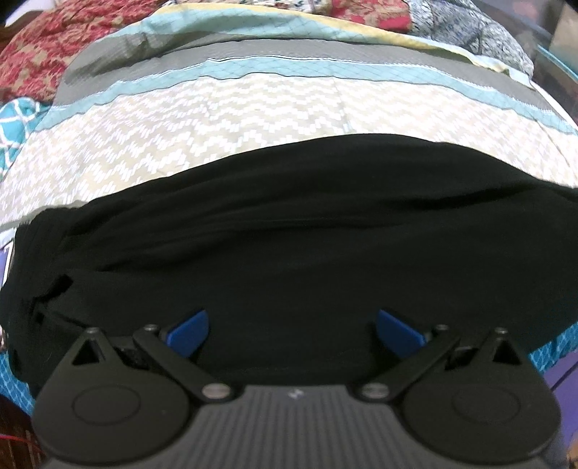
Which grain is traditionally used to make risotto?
Rice

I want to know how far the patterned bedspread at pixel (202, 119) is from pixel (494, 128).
It comes to 425 mm.

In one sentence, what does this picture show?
It shows a black cloth spread out over a zigzag-patterned, striped cover, seen from above a dark gripper with blue pads.

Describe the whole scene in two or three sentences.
A large piece of black fabric is spread across a surface covered with a pale zigzag-patterned cloth that has grey, light blue and yellow bands. Red and grey patterned fabrics are visible along the far edge. Dark gripper parts with blue pads show at the bottom of the view.

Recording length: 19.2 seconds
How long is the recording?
19.2 seconds

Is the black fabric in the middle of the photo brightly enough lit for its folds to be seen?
Yes, its folds are visible

